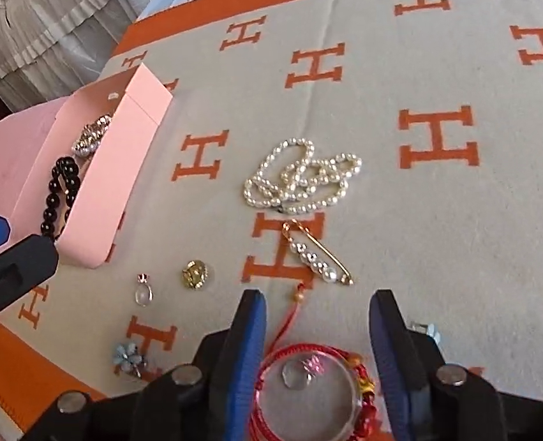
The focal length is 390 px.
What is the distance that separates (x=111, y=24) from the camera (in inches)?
48.06

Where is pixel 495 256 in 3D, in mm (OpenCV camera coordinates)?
(106, 18, 164)

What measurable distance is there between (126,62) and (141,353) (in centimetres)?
37.5

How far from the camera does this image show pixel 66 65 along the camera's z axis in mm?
1447

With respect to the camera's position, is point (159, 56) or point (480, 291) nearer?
point (480, 291)

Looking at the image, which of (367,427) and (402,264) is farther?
(402,264)

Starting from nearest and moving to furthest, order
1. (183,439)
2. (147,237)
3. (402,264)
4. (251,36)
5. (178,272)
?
(183,439), (402,264), (178,272), (147,237), (251,36)

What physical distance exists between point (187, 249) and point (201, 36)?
25.6 cm

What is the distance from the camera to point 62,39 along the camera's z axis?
51.71 inches

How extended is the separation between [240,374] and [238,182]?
0.616ft

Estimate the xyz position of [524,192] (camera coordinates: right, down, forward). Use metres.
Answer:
(0.128, -0.013, 0.169)

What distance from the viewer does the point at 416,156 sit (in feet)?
0.682

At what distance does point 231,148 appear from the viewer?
0.921 ft

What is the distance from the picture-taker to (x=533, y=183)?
6.60 inches

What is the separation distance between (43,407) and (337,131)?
0.323m

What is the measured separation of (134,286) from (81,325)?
65 millimetres

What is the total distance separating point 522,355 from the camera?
13.9 cm

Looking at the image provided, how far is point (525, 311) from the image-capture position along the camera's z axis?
146mm

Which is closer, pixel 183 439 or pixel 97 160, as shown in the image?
pixel 183 439

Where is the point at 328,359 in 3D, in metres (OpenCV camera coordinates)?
(0.027, 0.068, 0.182)

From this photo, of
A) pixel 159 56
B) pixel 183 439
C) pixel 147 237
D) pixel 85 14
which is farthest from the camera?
pixel 85 14

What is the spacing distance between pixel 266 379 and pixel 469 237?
0.126m

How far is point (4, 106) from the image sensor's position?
2.600m
